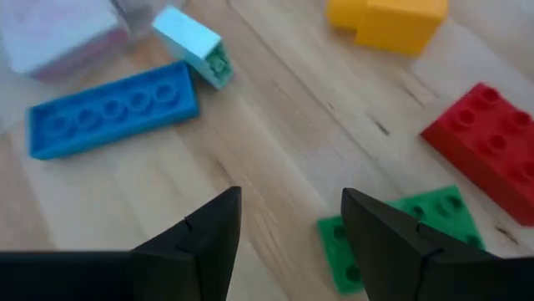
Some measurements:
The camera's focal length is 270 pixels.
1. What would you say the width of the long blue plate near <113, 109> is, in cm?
approximately 3.4 centimetres
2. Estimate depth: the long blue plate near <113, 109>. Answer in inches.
approximately 6.3 inches
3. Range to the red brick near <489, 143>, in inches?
approximately 4.8 inches
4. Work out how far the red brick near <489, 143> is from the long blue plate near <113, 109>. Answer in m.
approximately 0.196 metres
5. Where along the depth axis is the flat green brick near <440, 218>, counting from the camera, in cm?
approximately 11.6 centimetres
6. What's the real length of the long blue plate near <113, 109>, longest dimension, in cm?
approximately 9.9 centimetres
